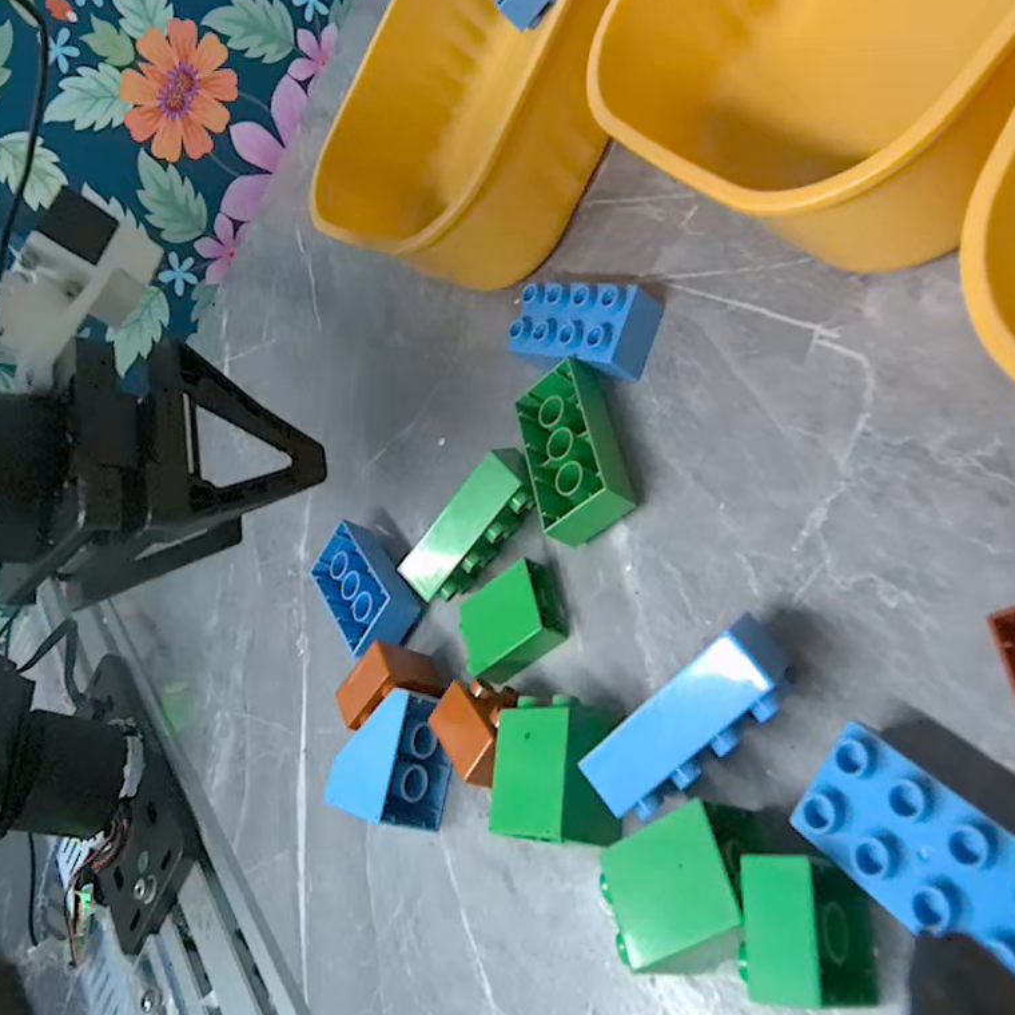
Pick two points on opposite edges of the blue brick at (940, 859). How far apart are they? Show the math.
Actual span ≈ 3.0 cm
Edges: (898, 917), (977, 810)
Span in pixels = √((977 - 898)² + (917 - 810)²) = 133 px
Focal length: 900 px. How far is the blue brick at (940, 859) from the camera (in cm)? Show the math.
Distance = focal length · actual span / span in pixels = 900 · 3.0 / 133 = 20.3 cm
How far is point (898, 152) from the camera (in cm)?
23.3
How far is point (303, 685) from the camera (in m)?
0.460
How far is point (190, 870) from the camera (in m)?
0.475
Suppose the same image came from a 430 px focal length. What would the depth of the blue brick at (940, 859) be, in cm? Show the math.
Distance = focal length · actual span / span in pixels = 430 · 3.0 / 133 = 9.7 cm
